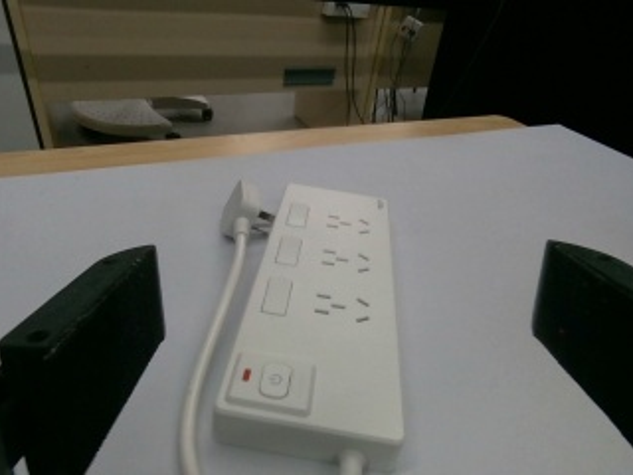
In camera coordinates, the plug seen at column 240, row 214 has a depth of 308 mm.
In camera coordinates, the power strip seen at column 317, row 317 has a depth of 237 mm.
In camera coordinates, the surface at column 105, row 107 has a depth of 1762 mm.
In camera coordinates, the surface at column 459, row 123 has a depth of 680 mm.
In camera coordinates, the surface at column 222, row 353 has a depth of 239 mm.
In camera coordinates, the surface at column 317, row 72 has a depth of 1588 mm.
